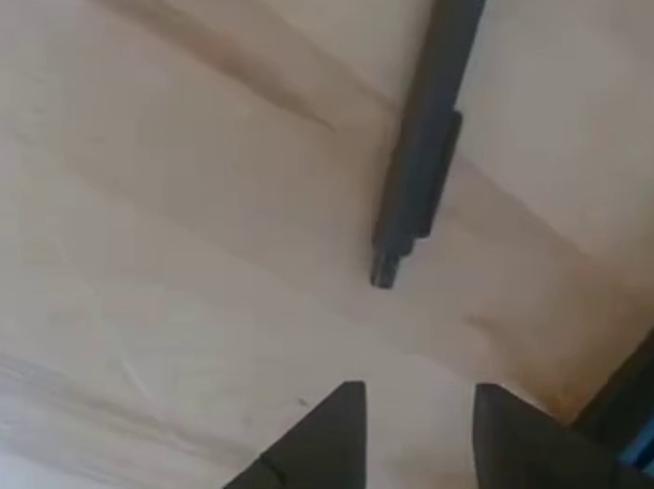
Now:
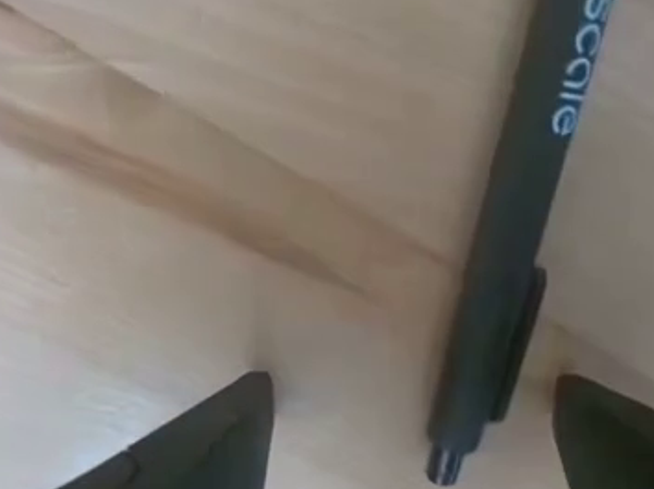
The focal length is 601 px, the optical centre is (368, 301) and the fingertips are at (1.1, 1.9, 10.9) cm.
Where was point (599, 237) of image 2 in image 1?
[500, 92]
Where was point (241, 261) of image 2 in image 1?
[234, 93]
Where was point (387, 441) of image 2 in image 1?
[336, 258]
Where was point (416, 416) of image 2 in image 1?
[361, 232]
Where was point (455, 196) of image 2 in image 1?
[397, 50]
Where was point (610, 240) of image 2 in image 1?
[507, 96]
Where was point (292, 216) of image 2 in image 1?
[278, 57]
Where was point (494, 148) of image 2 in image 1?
[428, 13]
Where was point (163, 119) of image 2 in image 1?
out of view
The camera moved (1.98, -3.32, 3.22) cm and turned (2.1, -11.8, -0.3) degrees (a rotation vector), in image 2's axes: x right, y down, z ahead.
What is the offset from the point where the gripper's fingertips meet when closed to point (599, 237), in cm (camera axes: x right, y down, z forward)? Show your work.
Same point in image 1: (500, 92)
Lens distortion: small
Corrected for the turn = (500, 92) rotated by (-2.1, 11.8, 0.3) degrees = (636, 104)
Parallax in y = 104 − 237 = -133 px
Pixels from centre = 104 − 301 = -197 px
Depth = (focal length × move down − pixels from centre × move ahead) ÷ parallax = (601 × (-3.32) − (-197) × 3.22) ÷ (-133) = (-1995.32 − (-634.34)) ÷ (-133) = -1360.98 ÷ (-133) = 10.2 cm
Right of the camera = (x − centre x) × depth ÷ focal length = (599 − 368) × 10.2 ÷ 601 = 3.9 cm
Down from the camera = (y − centre y) × depth ÷ focal length = (237 − 301) × 10.2 ÷ 601 = -1.1 cm
Offset = (right, down, depth) − fingertips = (3.9, -1.1, 10.2) − (1.1, 1.9, 10.9) = (2.8, -3.0, -0.7) cm
Would the fingertips close on that exact spot? no
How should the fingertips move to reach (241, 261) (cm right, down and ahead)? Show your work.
Same point in image 1: (234, 93)
Lens distortion: small
Corrected for the turn = (234, 93) rotated by (-2.1, 11.8, 0.3) degrees = (362, 122)
Parallax in y = 122 − 261 = -139 px
Pixels from centre = 122 − 301 = -179 px
Depth = (focal length × move down − pixels from centre × move ahead) ÷ parallax = (601 × (-3.32) − (-179) × 3.22) ÷ (-139) = (-1995.32 − (-576.38)) ÷ (-139) = -1418.94 ÷ (-139) = 10.2 cm
Right of the camera = (x − centre x) × depth ÷ focal length = (241 − 368) × 10.2 ÷ 601 = -2.2 cm
Down from the camera = (y − centre y) × depth ÷ focal length = (261 − 301) × 10.2 ÷ 601 = -0.7 cm
Offset = (right, down, depth) − fingertips = (-2.2, -0.7, 10.2) − (1.1, 1.9, 10.9) = (-3.3, -2.6, -0.7) cm
Would the fingertips close on that exact spot? no
